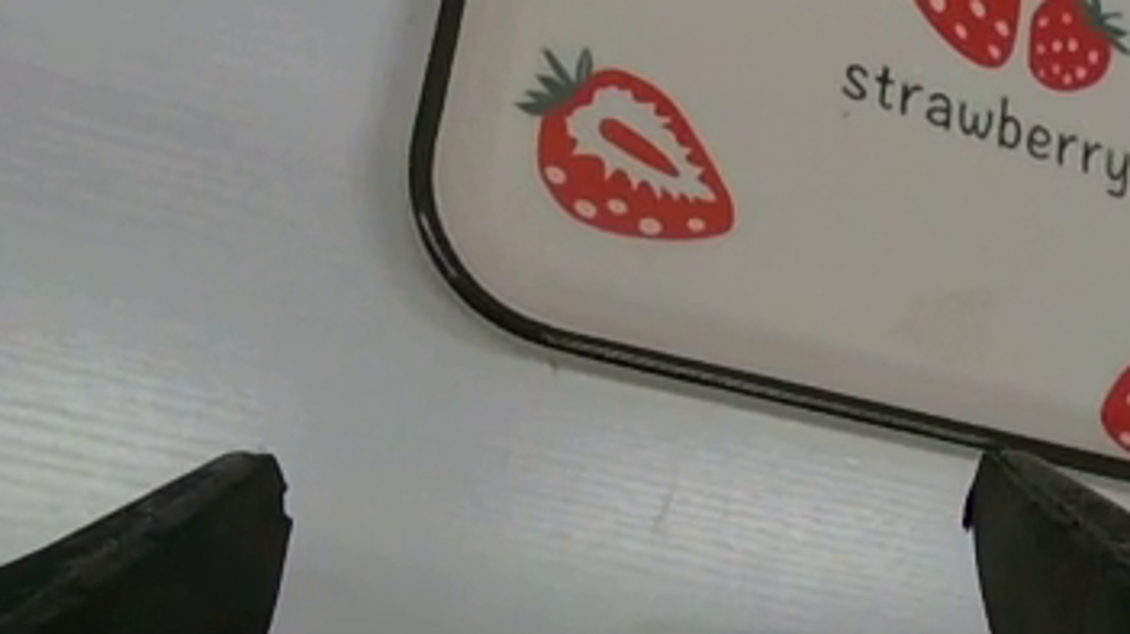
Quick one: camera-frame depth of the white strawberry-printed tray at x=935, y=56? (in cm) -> About 39.4 centimeters.
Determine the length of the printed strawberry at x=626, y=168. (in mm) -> around 67 millimeters
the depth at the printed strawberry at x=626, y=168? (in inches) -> Roughly 13.8 inches from the viewpoint.
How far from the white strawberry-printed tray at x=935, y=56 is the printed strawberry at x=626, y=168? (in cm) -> My estimate is 11.2 centimeters.
